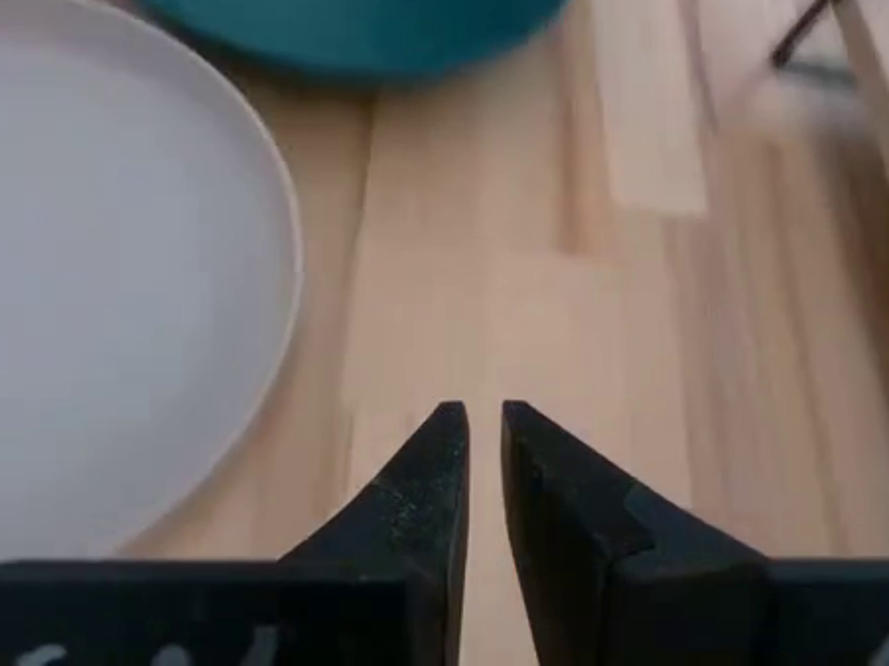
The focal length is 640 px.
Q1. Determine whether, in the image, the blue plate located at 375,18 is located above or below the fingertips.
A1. above

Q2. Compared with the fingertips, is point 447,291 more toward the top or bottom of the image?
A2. top

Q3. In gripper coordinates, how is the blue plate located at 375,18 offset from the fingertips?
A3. left: 33 millimeters / up: 77 millimeters / forward: 187 millimeters

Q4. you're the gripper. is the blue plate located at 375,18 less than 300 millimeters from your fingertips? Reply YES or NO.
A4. YES

